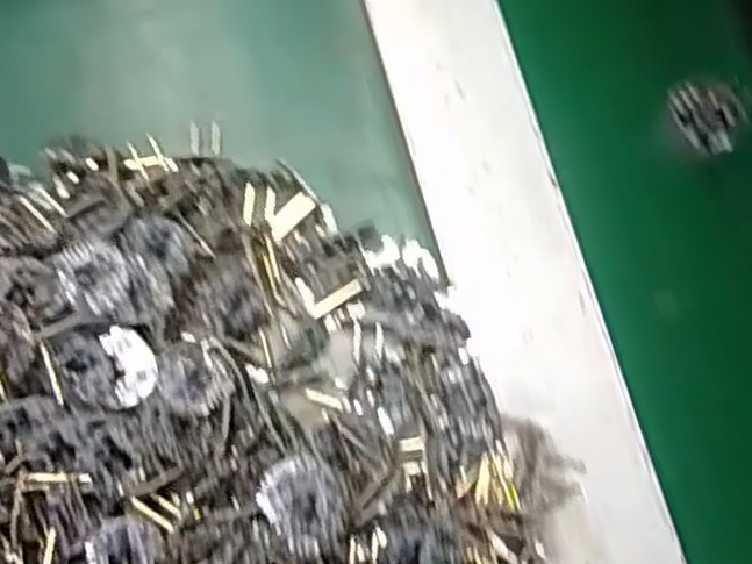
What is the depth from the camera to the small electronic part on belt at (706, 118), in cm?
33.4
